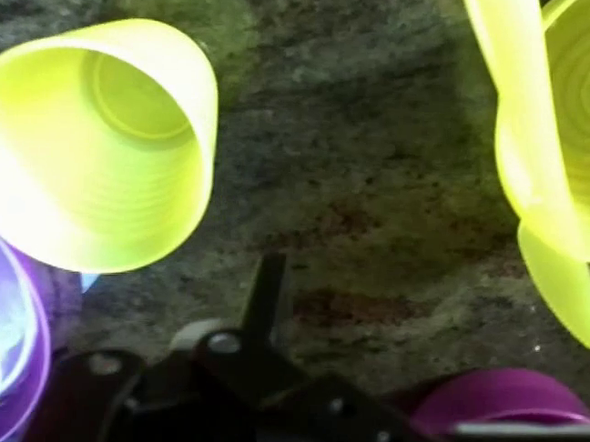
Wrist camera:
Give a pixel on a round purple plastic bowl, and its distance along the optical axis in centimeters. Not visible? Then just say 'null'.
Answer: (500, 398), 31.2 cm
Where in the image do you see a tapered yellow plastic cup, and how far from the camera (in centimeters)? Not visible? Then just say 'null'.
Answer: (86, 153), 26.9 cm
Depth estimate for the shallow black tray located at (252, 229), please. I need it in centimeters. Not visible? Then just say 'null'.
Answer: null
How far is pixel (8, 125) from where the picture was taken? I need it in centimeters.
Answer: 22.2 cm
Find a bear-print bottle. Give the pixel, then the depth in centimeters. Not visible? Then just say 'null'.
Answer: null
